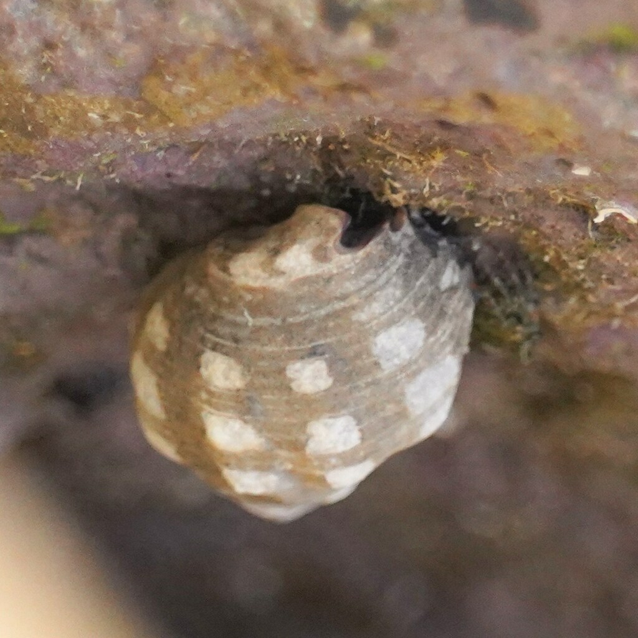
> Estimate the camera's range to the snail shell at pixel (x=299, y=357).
5.5 cm from the camera.
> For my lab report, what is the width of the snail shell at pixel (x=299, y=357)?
Looks like 1.9 cm.
